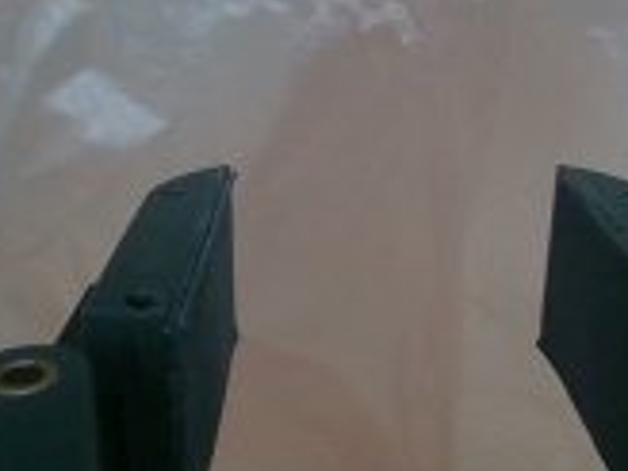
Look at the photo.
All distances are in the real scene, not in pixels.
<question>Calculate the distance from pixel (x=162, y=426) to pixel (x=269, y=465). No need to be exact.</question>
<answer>Around 15 centimeters</answer>
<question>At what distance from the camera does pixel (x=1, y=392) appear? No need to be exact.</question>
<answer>Around 7 centimeters</answer>
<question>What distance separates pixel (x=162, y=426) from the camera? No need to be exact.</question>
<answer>Around 7 centimeters</answer>
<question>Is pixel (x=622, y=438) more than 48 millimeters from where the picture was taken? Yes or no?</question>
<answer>Yes</answer>
